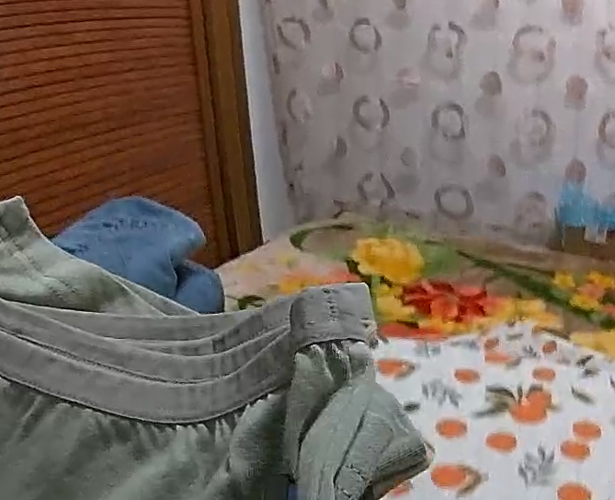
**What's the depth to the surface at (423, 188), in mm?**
It's 2150 millimetres away.

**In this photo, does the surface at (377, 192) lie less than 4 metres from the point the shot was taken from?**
yes

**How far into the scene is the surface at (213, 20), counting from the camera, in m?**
Around 1.345 metres.

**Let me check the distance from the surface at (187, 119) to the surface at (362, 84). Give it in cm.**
roughly 101.0 centimetres

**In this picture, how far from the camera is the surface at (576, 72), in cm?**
About 177.6 centimetres.

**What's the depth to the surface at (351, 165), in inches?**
88.7 inches or so.

